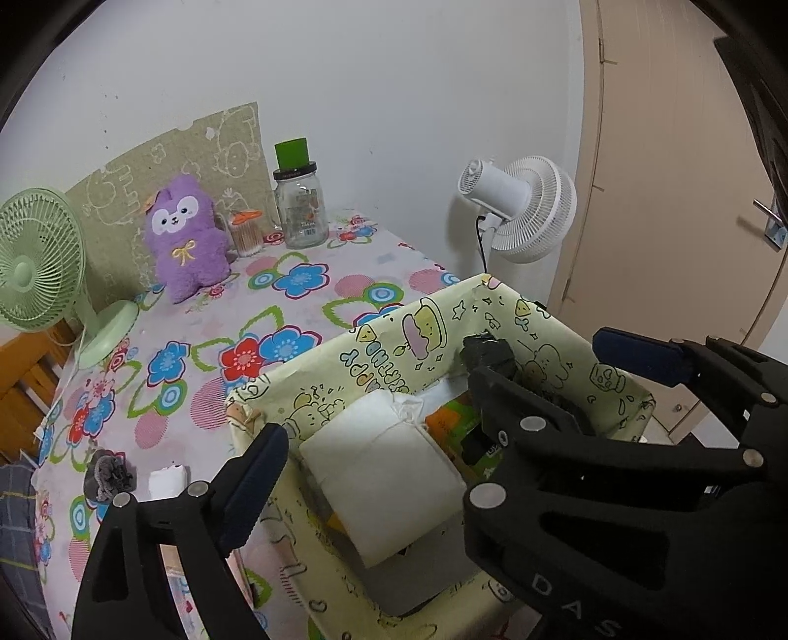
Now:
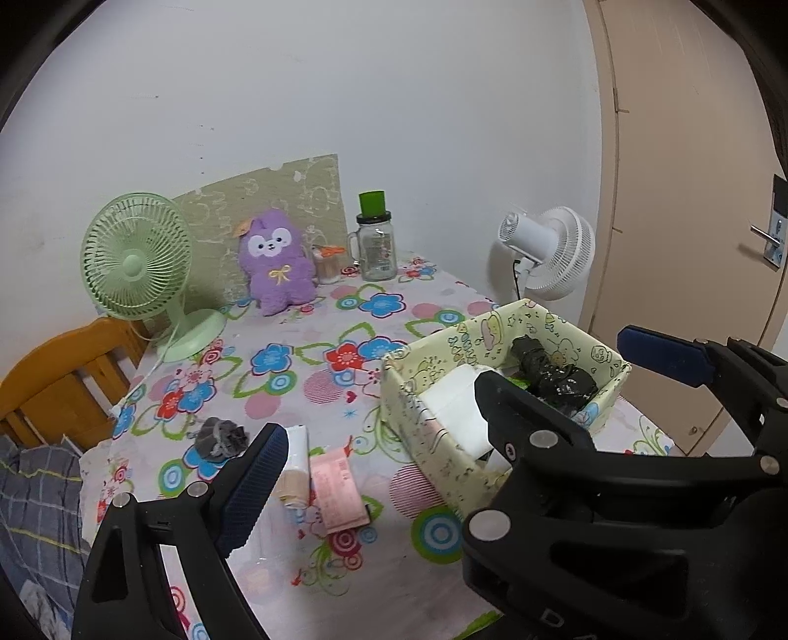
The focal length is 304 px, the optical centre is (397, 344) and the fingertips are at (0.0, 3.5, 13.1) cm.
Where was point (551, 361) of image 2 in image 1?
[523, 376]
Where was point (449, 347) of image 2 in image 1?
[344, 367]
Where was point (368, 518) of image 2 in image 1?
[253, 602]
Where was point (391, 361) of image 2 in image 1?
[237, 406]
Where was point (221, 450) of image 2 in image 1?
[106, 495]
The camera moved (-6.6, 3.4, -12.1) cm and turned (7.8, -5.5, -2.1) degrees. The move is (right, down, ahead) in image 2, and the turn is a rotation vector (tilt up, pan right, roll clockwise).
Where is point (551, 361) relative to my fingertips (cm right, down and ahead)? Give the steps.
Match in image 1: (523, 376)
Lens distortion: small
Without the rotation = (523, 376) rotated by (-7.8, 5.5, 2.1) degrees = (560, 427)
Shift in y = 427 - 361 = 66 px
Pixels from centre = 427 - 344 = 83 px
Depth = (focal length * move down - pixels from centre * move ahead) / shift = (304 * 3.4 - 83 * (-12.1)) / 66 = (1033.6 - (-1004.3)) / 66 = 2037.9 / 66 = 30.9 cm
Right of the camera ≈ 17.4 cm
Down from the camera ≈ 1.9 cm
From the fingertips = (right, down, depth) - fingertips = (17.4, 1.9, 30.9) - (0.0, 3.5, 13.1) = (17.4, -1.6, 17.8) cm
Would closing now pinch that exact spot? no
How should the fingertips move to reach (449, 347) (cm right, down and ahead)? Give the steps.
Match in image 1: (344, 367)
Lens distortion: small
Without the rotation = (344, 367) rotated by (-7.8, 5.5, 2.1) degrees = (371, 407)
Shift in x = 371 - 449 = -78 px
Pixels from centre = 371 - 397 = -26 px
Depth = (focal length * move right - pixels from centre * move ahead) / shift = (304 * (-6.6) - (-26) * (-12.1)) / (-78) = (-2006.4 - 314.6) / (-78) = -2321 / (-78) = 29.8 cm
Right of the camera = (x - centre x) * depth / focal length = (449 - 397) * 29.8 / 304 = 5.1 cm
Down from the camera = (y - centre y) * depth / focal length = (347 - 344) * 29.8 / 304 = 0.3 cm
From the fingertips = (right, down, depth) - fingertips = (5.1, 0.3, 29.8) - (0.0, 3.5, 13.1) = (5.1, -3.2, 16.7) cm
Would closing now pinch that exact spot? no
